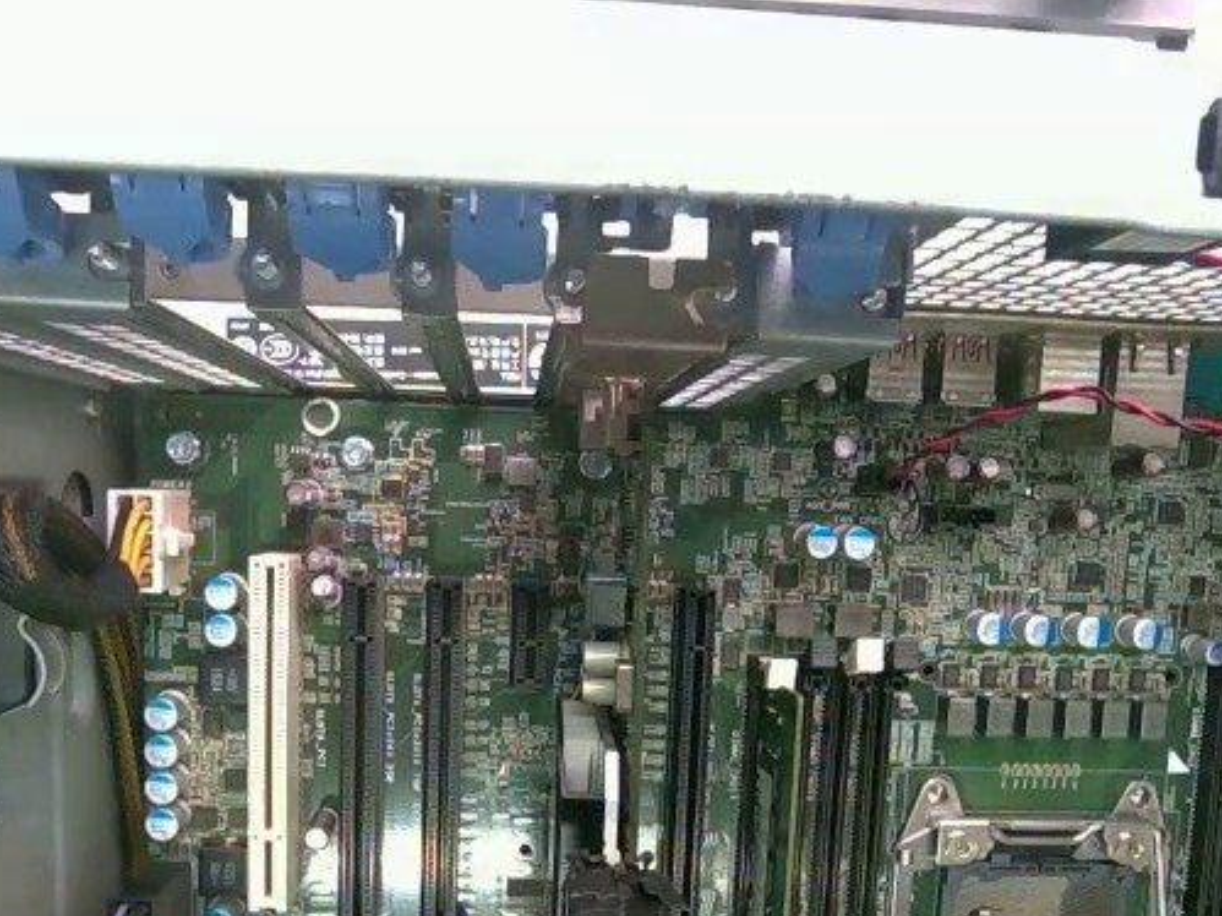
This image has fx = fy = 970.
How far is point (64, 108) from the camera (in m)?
0.083
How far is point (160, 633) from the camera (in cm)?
23.6
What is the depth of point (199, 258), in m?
0.121
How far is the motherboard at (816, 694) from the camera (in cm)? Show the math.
Physical size ≈ 27.5 cm
Edge pixels: (148, 654), (1209, 719)
Apparent size = sqrt((1209 - 148)^2 + (719 - 654)^2) = 1063 px
Distance from the camera = focal length * physical size / apparent size = 970 * 27.5 / 1063 = 25.1 cm
